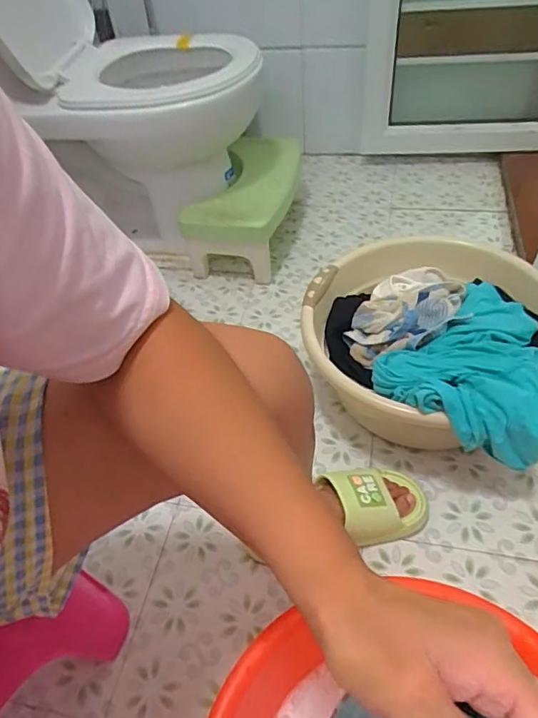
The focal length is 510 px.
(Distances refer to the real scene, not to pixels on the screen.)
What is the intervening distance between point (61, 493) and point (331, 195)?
1.289 meters

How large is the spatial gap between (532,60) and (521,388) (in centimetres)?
102.3

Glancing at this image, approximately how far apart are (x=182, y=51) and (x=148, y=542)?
1.198 meters

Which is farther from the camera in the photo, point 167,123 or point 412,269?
point 167,123

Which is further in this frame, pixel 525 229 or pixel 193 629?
pixel 525 229

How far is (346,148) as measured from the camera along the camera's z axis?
159.2cm

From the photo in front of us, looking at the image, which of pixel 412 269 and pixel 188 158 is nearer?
pixel 412 269

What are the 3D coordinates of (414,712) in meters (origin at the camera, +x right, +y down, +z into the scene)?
(0.057, 0.139, 0.199)

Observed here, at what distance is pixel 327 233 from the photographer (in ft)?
4.456

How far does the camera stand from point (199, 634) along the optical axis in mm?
703

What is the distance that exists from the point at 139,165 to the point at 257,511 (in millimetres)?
1076

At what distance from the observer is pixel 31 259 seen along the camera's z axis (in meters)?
0.238

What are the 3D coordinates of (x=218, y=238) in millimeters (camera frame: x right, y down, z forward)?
(-117, -280, 1179)

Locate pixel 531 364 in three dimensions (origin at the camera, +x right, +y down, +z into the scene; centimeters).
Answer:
(36.7, 0.7, 70.9)

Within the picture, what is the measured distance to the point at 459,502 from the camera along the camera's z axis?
793 mm

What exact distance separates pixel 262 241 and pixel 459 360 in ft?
1.840

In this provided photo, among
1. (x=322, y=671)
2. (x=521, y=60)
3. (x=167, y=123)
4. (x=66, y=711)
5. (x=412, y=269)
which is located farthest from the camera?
(x=521, y=60)

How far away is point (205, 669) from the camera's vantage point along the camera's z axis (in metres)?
0.674

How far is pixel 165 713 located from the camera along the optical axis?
0.646 metres

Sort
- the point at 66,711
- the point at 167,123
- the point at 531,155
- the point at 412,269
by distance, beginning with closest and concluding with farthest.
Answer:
1. the point at 66,711
2. the point at 412,269
3. the point at 167,123
4. the point at 531,155

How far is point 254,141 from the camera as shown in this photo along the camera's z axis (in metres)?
1.416

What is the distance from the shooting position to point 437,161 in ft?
4.976

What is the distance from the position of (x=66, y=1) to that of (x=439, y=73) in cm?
95.1
